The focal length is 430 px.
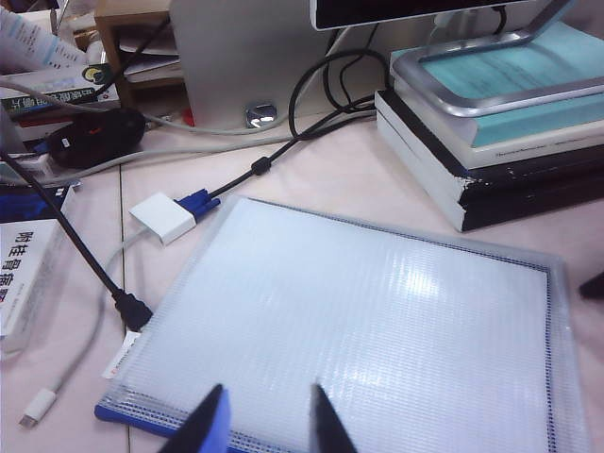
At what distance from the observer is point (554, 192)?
0.436m

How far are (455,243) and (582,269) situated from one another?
11.3 cm

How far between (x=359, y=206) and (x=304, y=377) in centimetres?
20.2

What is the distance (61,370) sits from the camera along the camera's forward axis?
0.325 metres

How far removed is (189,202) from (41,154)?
0.192 meters

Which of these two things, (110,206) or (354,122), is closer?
(110,206)

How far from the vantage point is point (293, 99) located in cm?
46.3

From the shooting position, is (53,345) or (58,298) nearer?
(53,345)

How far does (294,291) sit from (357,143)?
24.6 cm

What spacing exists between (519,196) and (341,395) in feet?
0.875

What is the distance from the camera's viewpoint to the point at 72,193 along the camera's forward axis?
1.501 ft

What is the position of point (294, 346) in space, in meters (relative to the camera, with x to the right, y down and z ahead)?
(-0.012, 0.094, 0.337)

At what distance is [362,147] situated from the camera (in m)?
0.539

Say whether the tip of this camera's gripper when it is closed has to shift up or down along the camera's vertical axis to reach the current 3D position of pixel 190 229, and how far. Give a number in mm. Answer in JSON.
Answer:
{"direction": "up", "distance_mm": 36}

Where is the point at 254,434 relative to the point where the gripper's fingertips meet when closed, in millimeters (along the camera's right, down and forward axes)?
(-28, 101, 194)

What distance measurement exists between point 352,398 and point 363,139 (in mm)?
344

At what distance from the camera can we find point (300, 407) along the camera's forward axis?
303 millimetres

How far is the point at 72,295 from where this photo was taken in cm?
37.6

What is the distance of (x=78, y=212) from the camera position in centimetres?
45.5

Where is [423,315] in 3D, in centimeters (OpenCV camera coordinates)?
(9.4, 7.3, 35.7)

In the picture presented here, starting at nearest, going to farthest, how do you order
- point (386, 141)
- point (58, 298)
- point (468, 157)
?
point (58, 298), point (468, 157), point (386, 141)

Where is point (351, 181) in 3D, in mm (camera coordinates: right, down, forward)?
(47, -53, 489)

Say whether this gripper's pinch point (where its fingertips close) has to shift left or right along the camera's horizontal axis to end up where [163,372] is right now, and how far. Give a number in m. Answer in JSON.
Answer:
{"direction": "left", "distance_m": 0.101}

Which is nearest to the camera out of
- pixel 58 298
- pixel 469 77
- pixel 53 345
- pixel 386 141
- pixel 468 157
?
pixel 53 345

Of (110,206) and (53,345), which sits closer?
(53,345)

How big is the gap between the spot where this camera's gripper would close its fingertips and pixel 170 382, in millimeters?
253

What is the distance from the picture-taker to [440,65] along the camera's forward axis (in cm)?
48.0
